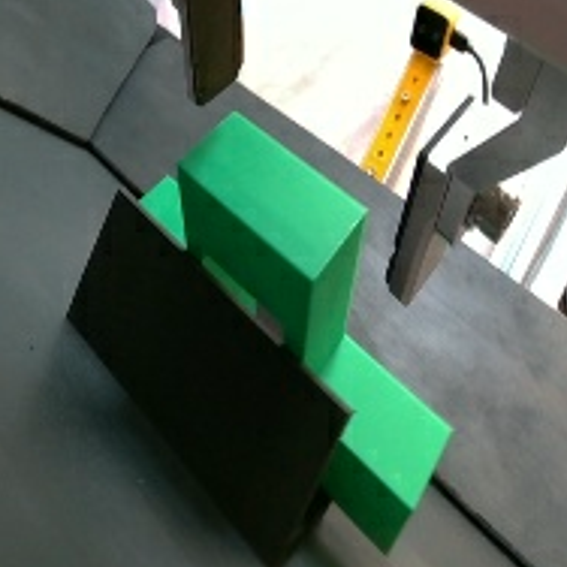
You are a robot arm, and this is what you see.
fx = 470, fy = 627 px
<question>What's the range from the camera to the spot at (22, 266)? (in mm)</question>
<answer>214</answer>
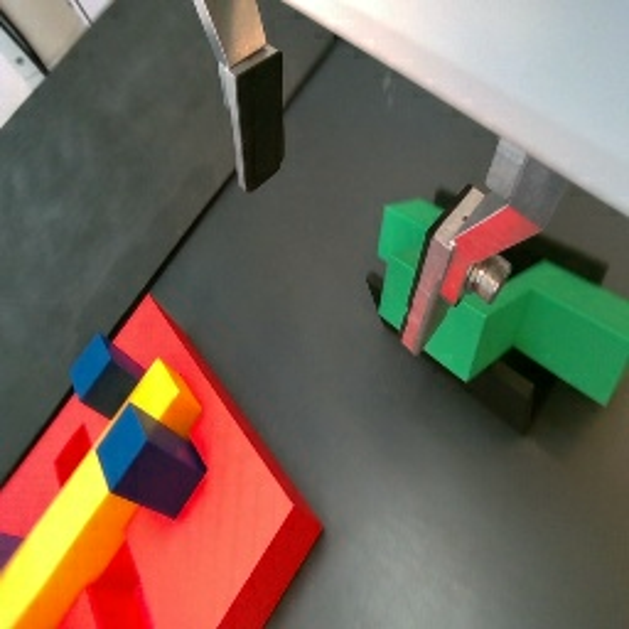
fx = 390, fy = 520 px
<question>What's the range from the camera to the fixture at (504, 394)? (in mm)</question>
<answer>224</answer>
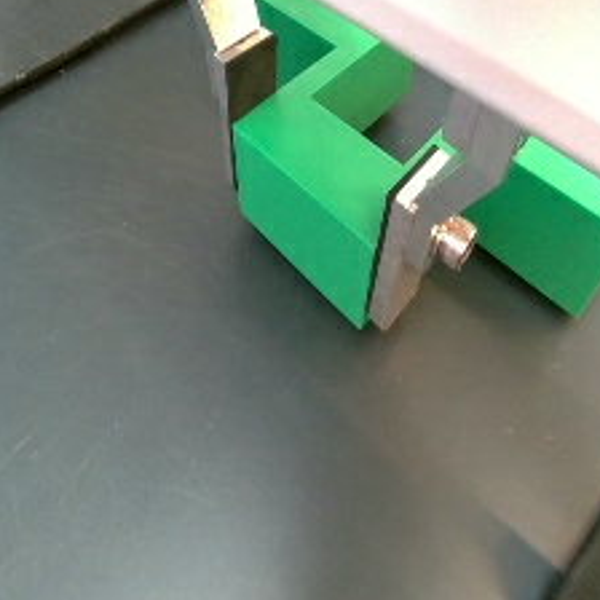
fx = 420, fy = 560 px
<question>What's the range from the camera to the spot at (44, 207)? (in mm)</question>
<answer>174</answer>
